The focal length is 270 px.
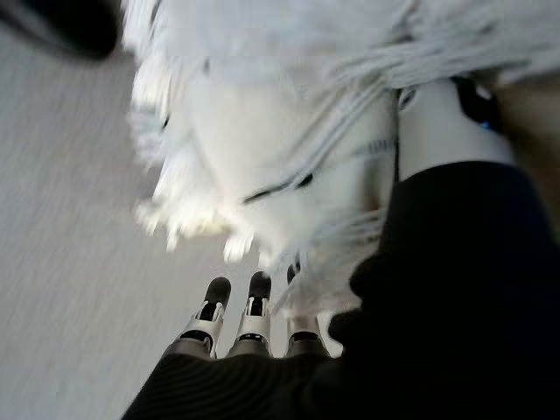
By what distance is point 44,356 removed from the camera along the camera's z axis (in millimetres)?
233

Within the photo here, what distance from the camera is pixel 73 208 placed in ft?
0.741

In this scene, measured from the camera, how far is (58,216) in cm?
22.3

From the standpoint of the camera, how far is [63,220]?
8.82 inches

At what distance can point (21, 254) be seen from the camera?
21.7 centimetres

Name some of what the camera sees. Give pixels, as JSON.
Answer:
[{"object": "cushion", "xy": [289, 157]}]
